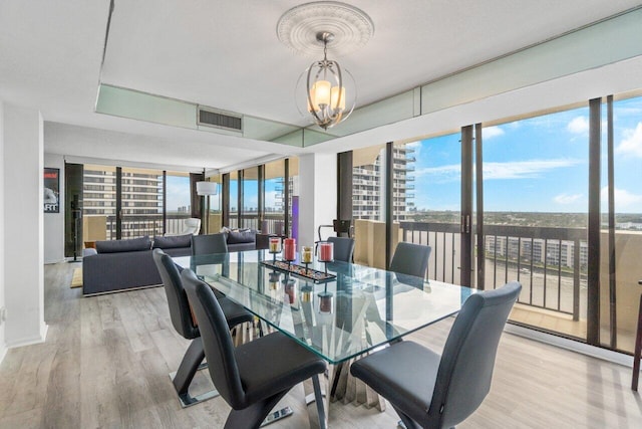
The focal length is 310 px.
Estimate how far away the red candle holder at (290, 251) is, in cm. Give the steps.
Edge pixels: (289, 237), (289, 262)
True size ≈ 19.9 cm
Size in the image = 262 - 237 = 25 px
Depth = focal length * true size / size in the image = 310 * 19.9 / 25 = 246.8 cm
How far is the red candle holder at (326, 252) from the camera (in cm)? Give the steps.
Edge pixels: (326, 241), (326, 262)
True size ≈ 15.6 cm
Size in the image = 262 - 241 = 21 px
Depth = focal length * true size / size in the image = 310 * 15.6 / 21 = 230.3 cm
